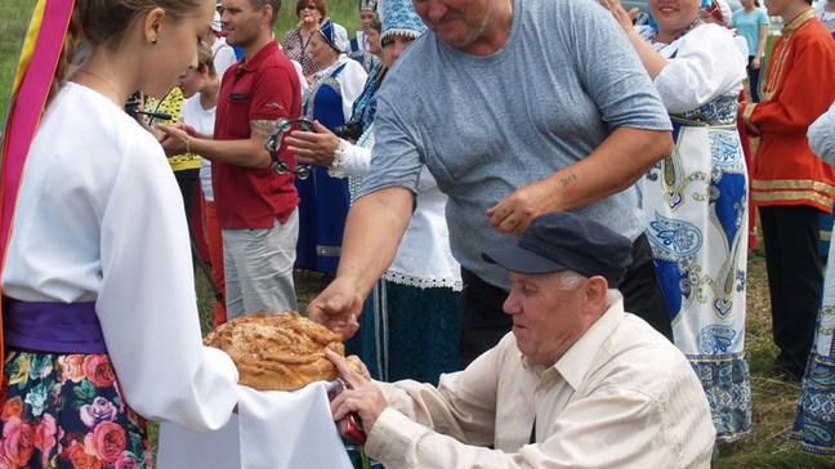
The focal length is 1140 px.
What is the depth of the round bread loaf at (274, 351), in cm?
260.4
